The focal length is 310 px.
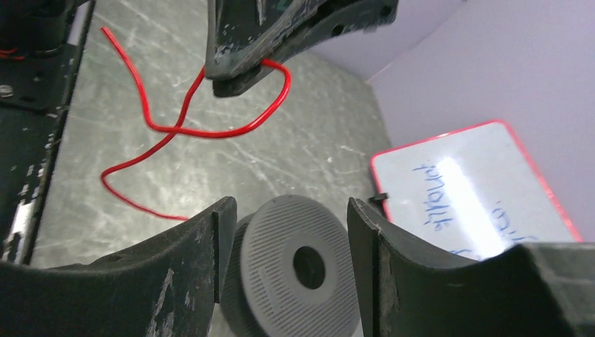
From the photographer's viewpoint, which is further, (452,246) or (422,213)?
(422,213)

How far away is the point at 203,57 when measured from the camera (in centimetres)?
53.6

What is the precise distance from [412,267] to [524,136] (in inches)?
28.03

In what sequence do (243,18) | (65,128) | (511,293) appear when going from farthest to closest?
(65,128) → (243,18) → (511,293)

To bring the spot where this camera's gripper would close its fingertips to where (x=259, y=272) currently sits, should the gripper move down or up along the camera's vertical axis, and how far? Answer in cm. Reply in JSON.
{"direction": "down", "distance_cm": 9.9}

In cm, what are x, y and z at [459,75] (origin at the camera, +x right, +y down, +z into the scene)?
(38.6, -22.6, 74.7)

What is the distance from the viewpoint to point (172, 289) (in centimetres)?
7.8

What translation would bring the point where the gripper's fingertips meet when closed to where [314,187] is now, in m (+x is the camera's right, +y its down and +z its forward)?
(0.027, 0.020, 0.415)

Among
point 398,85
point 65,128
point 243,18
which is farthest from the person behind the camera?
point 398,85

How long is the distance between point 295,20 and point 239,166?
0.35m

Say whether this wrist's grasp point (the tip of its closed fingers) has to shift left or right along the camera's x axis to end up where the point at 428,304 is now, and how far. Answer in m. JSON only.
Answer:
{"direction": "right", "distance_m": 0.029}

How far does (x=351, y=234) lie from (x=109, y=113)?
1.249ft

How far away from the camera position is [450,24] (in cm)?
79.3

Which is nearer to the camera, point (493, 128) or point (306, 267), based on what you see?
point (306, 267)

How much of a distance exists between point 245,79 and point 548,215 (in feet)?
2.09

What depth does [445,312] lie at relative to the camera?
0.176ft

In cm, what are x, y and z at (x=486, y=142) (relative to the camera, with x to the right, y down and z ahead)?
(38.6, -5.2, 63.5)

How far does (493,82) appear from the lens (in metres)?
0.68

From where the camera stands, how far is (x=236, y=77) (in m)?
0.14

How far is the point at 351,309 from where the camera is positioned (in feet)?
1.31

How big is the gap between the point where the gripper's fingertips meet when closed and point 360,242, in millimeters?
48

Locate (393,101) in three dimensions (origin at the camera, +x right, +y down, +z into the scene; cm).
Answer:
(26.1, -19.0, 88.0)

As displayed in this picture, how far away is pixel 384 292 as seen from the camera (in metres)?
0.08

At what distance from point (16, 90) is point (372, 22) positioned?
376 millimetres

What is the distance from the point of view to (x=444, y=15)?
2.585 ft

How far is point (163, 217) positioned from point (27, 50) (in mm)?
240

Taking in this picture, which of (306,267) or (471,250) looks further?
(471,250)
